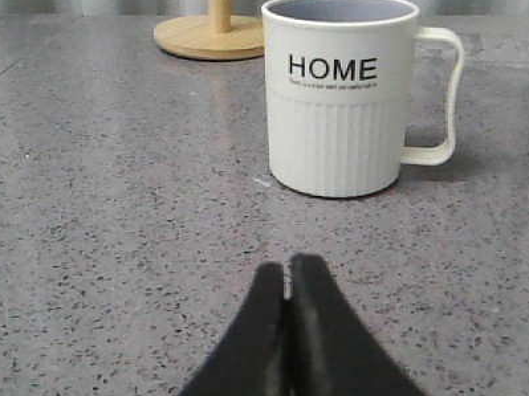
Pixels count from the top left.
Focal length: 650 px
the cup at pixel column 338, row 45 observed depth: 31.3 centimetres.
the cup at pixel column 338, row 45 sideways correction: Right: 2.4 centimetres.
